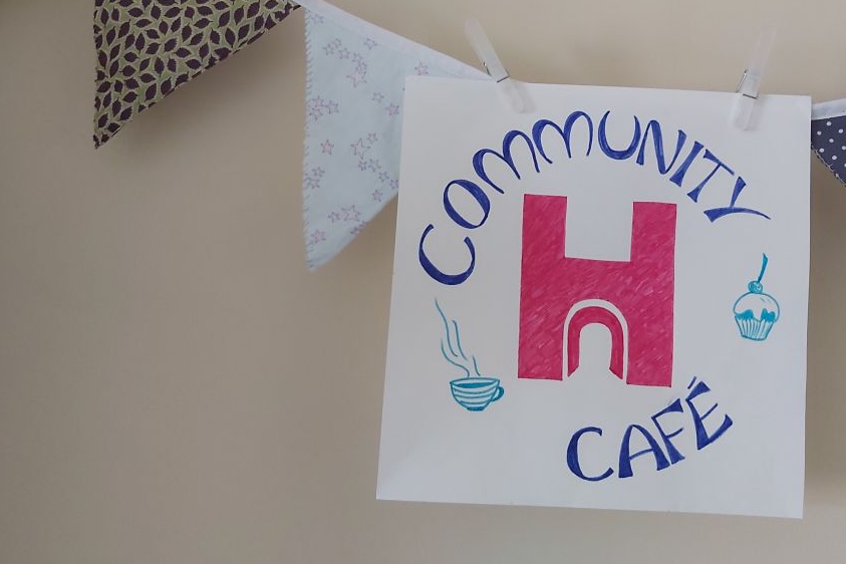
The estimated width of the white paper sign at <598, 300> is 12.9 inches.
At full length, the triangular bunting flag at <355, 123> measures close to 6.4 inches.
From the viewpoint of this photo, the triangular bunting flag at <355, 123> is 35.8 inches away.
